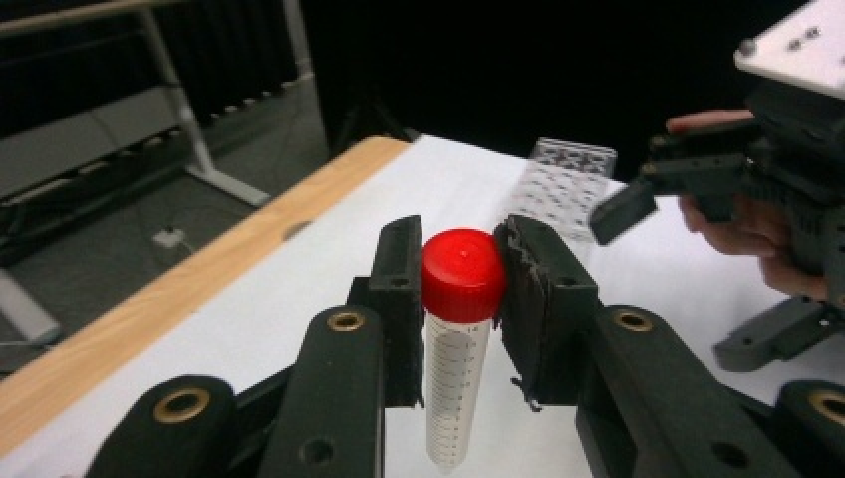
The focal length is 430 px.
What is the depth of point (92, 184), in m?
1.748
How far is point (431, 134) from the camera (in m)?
1.469
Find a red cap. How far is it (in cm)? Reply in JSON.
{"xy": [461, 261], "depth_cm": 9.2}
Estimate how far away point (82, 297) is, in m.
1.284
